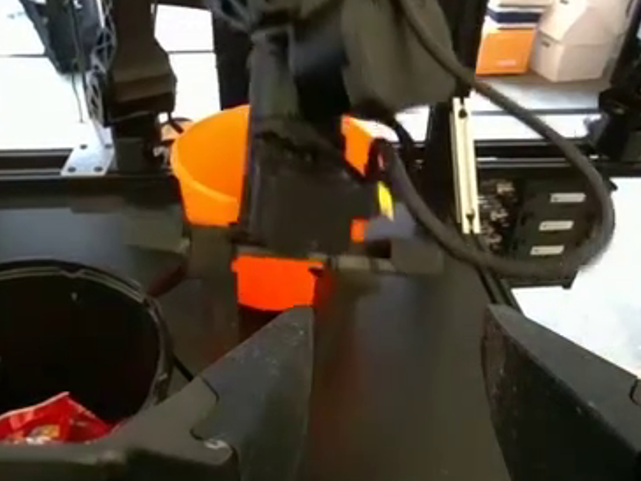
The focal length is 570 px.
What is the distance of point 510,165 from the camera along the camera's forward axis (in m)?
0.703

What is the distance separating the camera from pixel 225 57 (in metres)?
0.966

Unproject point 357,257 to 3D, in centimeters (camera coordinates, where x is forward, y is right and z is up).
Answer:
(32.8, 2.1, -0.9)

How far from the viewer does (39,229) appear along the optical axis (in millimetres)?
594

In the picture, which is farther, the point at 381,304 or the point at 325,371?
the point at 381,304

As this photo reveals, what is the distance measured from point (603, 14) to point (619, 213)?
4.537 feet

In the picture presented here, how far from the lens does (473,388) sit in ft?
1.479

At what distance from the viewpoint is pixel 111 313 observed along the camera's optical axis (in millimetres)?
359

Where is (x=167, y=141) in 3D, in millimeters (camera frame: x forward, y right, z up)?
(659, -177, 115)

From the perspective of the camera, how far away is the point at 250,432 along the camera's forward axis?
62mm

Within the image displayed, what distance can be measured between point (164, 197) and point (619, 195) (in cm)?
202.3

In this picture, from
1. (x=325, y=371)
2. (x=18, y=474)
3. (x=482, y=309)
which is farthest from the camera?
(x=482, y=309)

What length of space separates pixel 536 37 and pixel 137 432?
3.412 metres

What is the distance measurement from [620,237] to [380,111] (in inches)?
77.29

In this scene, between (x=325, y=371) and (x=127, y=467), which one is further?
(x=325, y=371)

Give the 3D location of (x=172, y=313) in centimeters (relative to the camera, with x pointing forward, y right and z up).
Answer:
(50.4, -13.0, -6.4)

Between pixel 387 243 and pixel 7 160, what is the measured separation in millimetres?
550

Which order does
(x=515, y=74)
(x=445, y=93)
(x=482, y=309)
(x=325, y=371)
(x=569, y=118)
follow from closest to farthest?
(x=445, y=93)
(x=325, y=371)
(x=482, y=309)
(x=569, y=118)
(x=515, y=74)

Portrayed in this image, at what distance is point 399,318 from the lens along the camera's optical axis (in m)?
0.510

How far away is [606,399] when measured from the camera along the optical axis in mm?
67

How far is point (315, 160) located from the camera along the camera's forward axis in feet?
1.029

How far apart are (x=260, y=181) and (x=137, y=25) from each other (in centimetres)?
33.7

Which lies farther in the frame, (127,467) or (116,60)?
(116,60)
